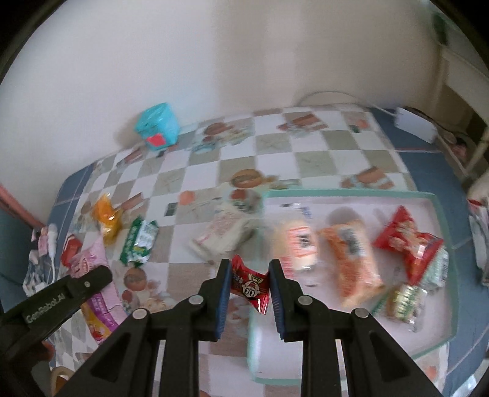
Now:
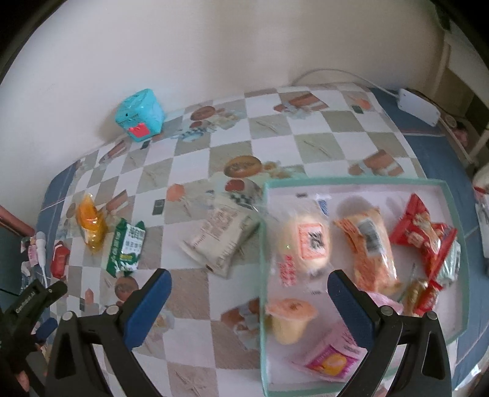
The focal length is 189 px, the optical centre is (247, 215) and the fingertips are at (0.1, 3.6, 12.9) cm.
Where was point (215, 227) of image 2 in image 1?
[219, 228]
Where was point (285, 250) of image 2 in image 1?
[278, 250]
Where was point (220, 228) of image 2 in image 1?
[224, 229]
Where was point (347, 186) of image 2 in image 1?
[337, 198]
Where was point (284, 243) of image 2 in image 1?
[277, 244]
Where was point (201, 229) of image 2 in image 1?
[207, 230]
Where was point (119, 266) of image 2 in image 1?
[131, 257]
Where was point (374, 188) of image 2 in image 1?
[363, 200]
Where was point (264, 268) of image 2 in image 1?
[259, 265]
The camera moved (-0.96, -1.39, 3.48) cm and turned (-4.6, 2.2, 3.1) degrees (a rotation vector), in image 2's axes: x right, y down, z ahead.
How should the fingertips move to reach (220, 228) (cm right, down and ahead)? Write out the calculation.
Match in image 1: (224, 229)
Lens distortion: small
Without the rotation = (224, 229) rotated by (4.6, -2.2, -3.1) degrees = (217, 215)
Parallax in y = 215 - 228 = -13 px
Pixels from centre = 215 - 215 = 0 px
Depth = (focal length * move down - pixels from centre * move ahead) / parallax = (189 * (-1.39) - 0 * 3.48) / (-13) = (-262.71 - 0) / (-13) = -262.71 / (-13) = 20.2 cm
Right of the camera = (x - centre x) * depth / focal length = (220 - 247) * 20.2 / 189 = -2.9 cm
Down from the camera = (y - centre y) * depth / focal length = (228 - 215) * 20.2 / 189 = 1.4 cm
Offset = (right, down, depth) - fingertips = (-2.9, 1.4, 20.2) - (0.1, 3.6, 12.9) = (-3.0, -2.2, 7.3) cm
Between the fingers? no
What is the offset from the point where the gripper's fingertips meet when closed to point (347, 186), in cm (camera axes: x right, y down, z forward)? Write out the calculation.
Match in image 1: (337, 198)
Lens distortion: too large to triangulate
Estimated depth ≈ 20.3 cm
Right of the camera ≈ 11.9 cm
Down from the camera ≈ -3.5 cm
Offset = (right, down, depth) - fingertips = (11.9, -3.5, 20.3) - (0.1, 3.6, 12.9) = (11.8, -7.1, 7.4) cm
Between the fingers? no
